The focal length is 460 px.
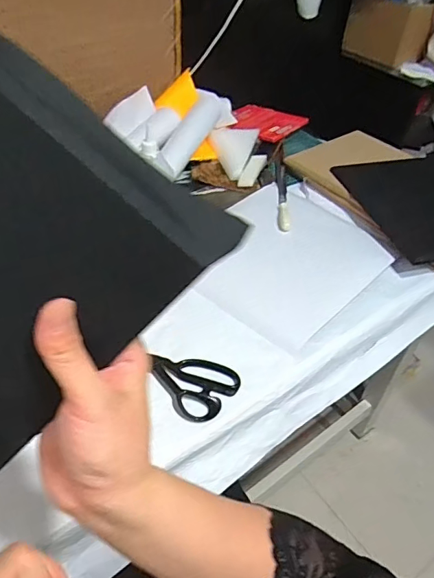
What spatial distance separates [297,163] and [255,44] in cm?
46.8

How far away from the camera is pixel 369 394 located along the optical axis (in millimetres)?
1273

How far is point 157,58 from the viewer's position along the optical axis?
1015 mm

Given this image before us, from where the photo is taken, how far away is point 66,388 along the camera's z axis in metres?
0.241

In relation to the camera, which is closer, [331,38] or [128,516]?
[128,516]

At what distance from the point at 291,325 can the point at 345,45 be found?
1.049 m

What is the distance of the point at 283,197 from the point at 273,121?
1.079ft

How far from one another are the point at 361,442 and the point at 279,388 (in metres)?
0.793

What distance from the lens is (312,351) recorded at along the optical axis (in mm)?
647

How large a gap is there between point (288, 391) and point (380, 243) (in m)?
0.348

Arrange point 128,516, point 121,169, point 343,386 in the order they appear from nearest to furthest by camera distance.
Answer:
point 121,169
point 128,516
point 343,386

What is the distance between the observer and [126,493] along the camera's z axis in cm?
25.6

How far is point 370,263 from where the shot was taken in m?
0.779

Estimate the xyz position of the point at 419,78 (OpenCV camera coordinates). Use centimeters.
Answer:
(55.8, -58.1, 128.3)

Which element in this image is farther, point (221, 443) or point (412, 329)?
point (412, 329)

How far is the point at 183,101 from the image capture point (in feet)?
3.342

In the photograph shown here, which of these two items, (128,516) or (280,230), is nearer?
(128,516)

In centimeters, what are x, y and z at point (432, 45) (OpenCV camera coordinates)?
(61.0, -68.8, 131.3)

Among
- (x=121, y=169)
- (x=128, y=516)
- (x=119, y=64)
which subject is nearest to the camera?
(x=121, y=169)

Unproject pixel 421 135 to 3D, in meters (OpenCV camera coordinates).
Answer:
(0.662, -0.497, 1.506)

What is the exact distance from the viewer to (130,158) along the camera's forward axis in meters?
0.239

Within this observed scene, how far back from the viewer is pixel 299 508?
121.2 centimetres

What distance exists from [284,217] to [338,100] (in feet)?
2.541
